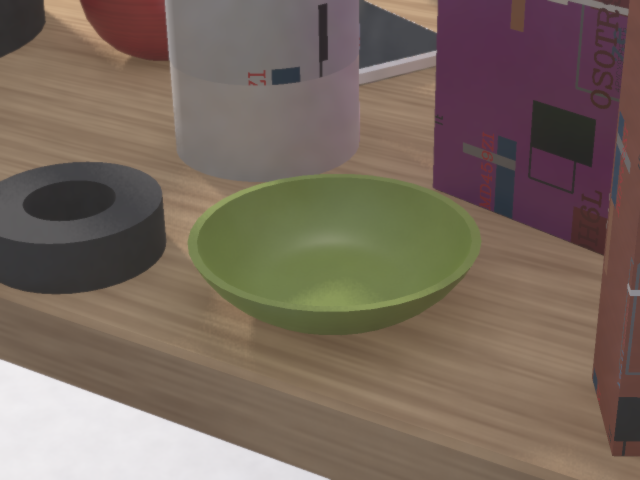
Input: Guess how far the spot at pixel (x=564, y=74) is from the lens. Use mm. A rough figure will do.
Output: 421mm
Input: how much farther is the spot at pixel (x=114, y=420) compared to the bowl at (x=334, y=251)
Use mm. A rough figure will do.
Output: 1430mm
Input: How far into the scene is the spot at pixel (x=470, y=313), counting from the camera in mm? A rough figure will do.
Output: 405mm
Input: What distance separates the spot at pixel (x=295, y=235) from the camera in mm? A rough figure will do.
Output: 438mm
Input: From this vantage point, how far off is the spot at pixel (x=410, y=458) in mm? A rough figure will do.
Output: 357mm
